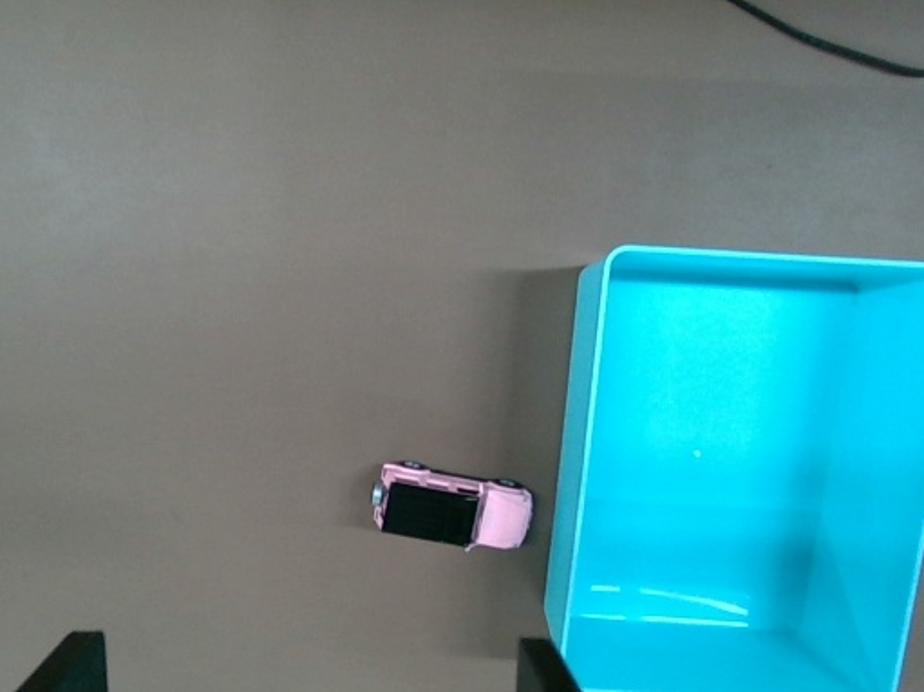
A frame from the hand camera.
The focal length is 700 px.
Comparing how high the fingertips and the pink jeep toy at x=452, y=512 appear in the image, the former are lower.
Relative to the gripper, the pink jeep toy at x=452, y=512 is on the right.
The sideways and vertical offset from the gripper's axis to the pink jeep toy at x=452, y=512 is 3.3 in right and 3.1 in down.
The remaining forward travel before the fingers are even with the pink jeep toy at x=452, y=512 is 15.2 in.
